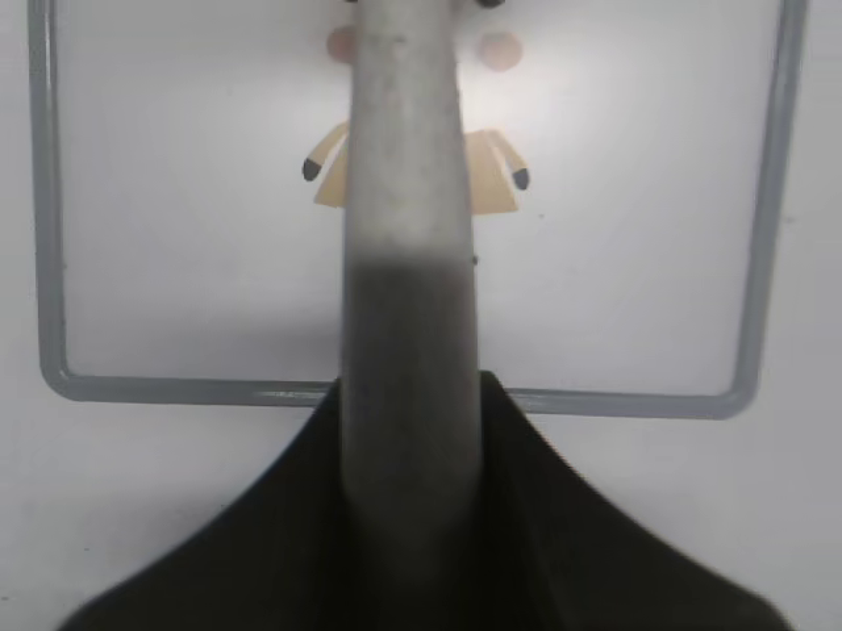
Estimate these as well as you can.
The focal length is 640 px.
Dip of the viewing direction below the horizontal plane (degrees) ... 77
